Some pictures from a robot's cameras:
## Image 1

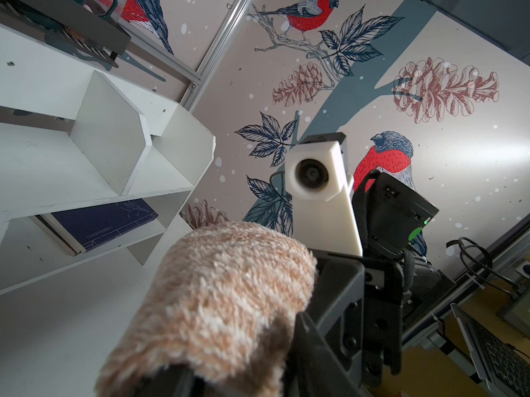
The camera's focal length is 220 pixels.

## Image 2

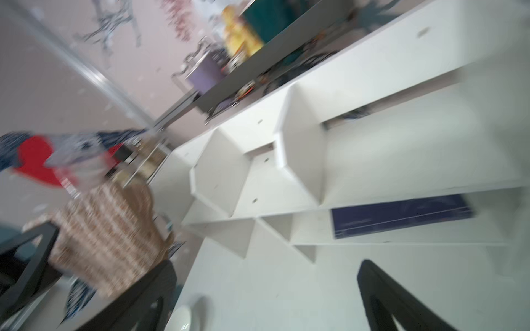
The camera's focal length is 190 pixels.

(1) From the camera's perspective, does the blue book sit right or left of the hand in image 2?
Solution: Right.
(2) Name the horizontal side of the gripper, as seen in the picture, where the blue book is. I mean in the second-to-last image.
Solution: Left.
